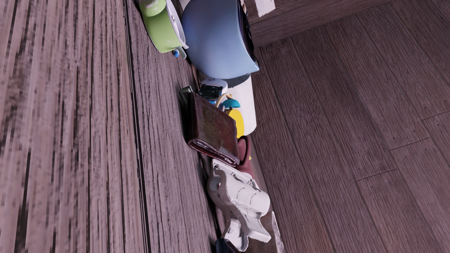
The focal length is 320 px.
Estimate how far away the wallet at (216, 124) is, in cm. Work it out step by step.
Opposite edges: (189, 93), (237, 165)
Real size: about 15.0 cm
Size in pixels = sqrt((237 - 189)^2 + (165 - 93)^2) = 87 px
Depth = focal length * real size / size in pixels = 320 * 15.0 / 87 = 55.2 cm
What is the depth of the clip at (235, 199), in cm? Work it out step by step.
Opposite edges: (215, 159), (242, 252)
Real size: about 16.3 cm
Size in pixels = sqrt((242 - 215)^2 + (252 - 159)^2) = 97 px
Depth = focal length * real size / size in pixels = 320 * 16.3 / 97 = 53.8 cm
